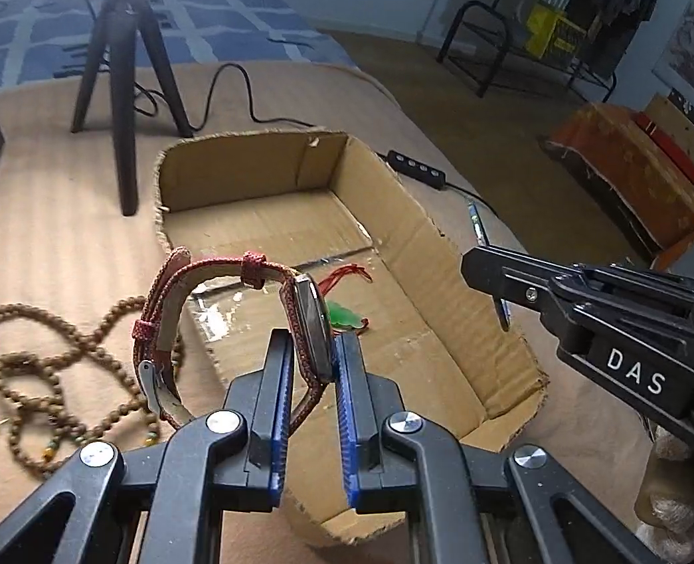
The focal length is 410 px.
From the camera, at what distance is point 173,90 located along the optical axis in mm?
309

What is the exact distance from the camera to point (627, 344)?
0.302 ft

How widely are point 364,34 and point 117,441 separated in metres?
2.014

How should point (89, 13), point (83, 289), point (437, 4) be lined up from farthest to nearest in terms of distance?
1. point (437, 4)
2. point (89, 13)
3. point (83, 289)

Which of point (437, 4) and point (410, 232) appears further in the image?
point (437, 4)

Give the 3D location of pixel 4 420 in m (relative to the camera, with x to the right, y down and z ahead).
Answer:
(-0.191, 0.087, 0.164)

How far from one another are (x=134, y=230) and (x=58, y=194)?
3.16 inches

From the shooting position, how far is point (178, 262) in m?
0.109

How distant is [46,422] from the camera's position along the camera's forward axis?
0.177m

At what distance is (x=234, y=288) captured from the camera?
269mm

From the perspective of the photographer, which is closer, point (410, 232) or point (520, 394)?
point (520, 394)

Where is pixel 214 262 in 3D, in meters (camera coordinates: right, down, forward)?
(-0.037, -0.005, 0.110)

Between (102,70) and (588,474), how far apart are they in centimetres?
68.3

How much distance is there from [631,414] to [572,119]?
4.657 feet

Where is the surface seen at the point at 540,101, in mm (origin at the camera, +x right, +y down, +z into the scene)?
(1111, -970, 1959)

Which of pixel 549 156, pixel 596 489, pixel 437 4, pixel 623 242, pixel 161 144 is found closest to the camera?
pixel 596 489

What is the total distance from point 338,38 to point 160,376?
185.3cm

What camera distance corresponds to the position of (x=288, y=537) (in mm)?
192

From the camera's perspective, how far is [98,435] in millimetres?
178

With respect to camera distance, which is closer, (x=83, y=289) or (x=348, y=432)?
(x=348, y=432)

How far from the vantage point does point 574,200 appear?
133.6 centimetres

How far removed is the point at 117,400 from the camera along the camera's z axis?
0.664 feet

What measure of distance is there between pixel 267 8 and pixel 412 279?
0.729 metres
